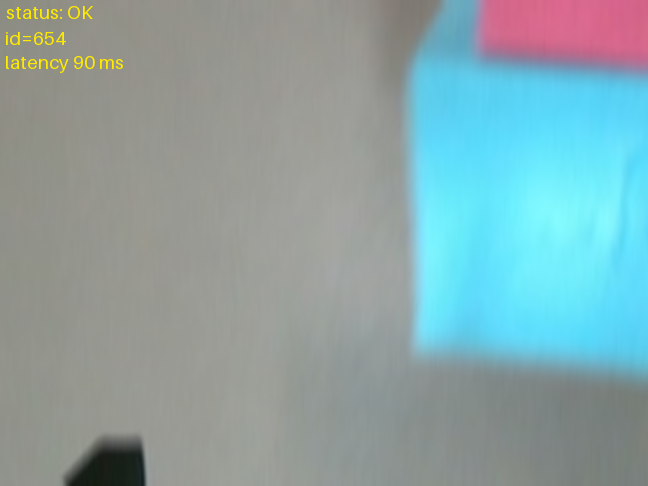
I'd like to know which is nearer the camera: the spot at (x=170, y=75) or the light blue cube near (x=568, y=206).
light blue cube near (x=568, y=206)

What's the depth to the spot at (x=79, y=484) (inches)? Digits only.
5.7

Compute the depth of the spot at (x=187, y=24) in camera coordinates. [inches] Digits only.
8.9

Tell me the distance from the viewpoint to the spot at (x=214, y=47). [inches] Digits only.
9.0

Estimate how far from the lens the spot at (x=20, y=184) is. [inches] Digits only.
10.5

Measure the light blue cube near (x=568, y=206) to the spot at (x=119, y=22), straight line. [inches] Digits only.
5.1

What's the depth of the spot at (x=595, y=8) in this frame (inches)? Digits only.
5.5

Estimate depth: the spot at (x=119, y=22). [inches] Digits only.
9.1

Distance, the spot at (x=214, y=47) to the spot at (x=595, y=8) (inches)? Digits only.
4.5

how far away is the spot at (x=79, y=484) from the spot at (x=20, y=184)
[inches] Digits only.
5.5

